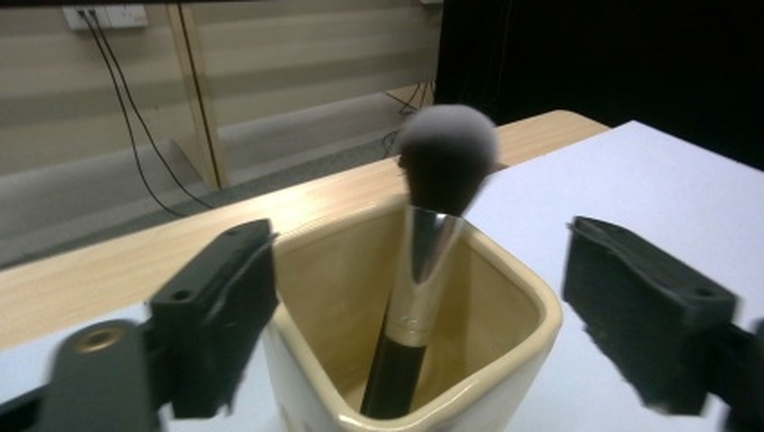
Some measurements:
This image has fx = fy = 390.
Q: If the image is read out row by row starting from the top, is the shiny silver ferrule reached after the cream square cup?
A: No.
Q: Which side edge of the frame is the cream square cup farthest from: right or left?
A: Left.
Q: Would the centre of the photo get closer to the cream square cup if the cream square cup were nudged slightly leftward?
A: Yes.
